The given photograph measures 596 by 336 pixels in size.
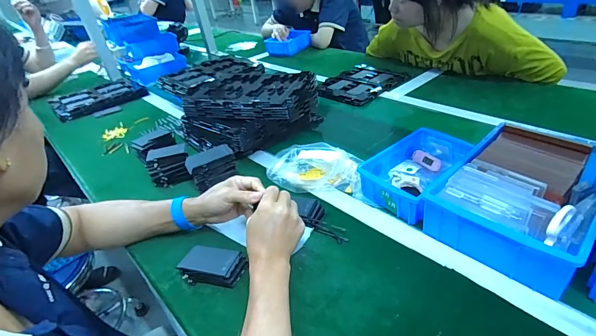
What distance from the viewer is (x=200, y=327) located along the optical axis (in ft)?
1.435

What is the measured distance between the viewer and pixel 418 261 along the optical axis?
1.528 feet

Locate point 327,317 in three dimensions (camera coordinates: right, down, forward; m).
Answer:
(0.038, 0.191, 0.420)

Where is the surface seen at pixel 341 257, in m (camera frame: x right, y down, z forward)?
(0.067, 0.136, 0.498)

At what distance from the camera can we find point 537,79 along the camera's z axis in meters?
0.931

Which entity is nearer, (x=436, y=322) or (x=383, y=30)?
(x=436, y=322)

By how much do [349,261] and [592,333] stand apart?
0.983ft

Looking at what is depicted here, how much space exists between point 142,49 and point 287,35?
25.36 inches

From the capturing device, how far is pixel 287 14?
5.710 ft

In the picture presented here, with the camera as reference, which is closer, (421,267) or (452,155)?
(421,267)

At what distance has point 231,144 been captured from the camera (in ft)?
2.474

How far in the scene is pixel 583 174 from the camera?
502 millimetres

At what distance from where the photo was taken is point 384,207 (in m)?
0.576

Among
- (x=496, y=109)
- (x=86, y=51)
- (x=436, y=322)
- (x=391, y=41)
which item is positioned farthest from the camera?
(x=86, y=51)

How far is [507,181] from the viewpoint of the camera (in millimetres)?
474

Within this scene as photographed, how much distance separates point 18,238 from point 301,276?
386 mm

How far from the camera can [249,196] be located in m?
0.534

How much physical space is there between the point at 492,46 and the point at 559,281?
0.808m

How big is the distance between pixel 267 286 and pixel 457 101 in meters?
0.786

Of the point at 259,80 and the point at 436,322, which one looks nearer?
the point at 436,322

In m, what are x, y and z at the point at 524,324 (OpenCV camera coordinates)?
(0.272, 0.188, 0.374)

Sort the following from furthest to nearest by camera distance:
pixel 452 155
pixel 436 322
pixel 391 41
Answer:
pixel 391 41 > pixel 452 155 > pixel 436 322

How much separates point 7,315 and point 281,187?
16.44 inches
